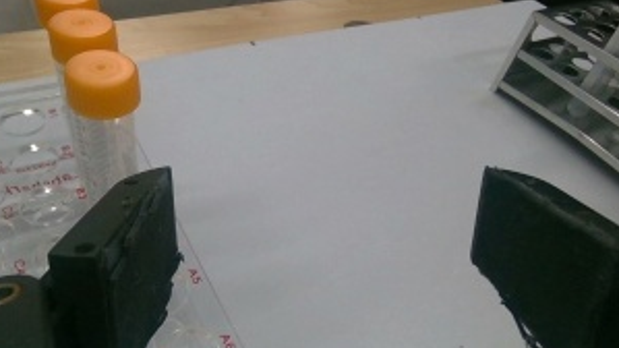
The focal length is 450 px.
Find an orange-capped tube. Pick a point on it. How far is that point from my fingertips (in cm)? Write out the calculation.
Where the fingertips would meet: at (317, 220), depth ≈ 11.4 cm
Orange-capped tube: at (100, 75), depth ≈ 13.0 cm
Forward = object depth - fingertip depth = 13.0 - 11.4 = 1.6 cm
Right of the fingertips ≈ -6.1 cm
Down from the fingertips ≈ -4.1 cm
Distance = √(forward² + right² + down²) = √(1.6² + (-6.1)² + (-4.1)²) = 7.5 cm
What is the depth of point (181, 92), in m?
0.326
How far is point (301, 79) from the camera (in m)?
0.360
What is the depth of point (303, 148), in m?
0.305
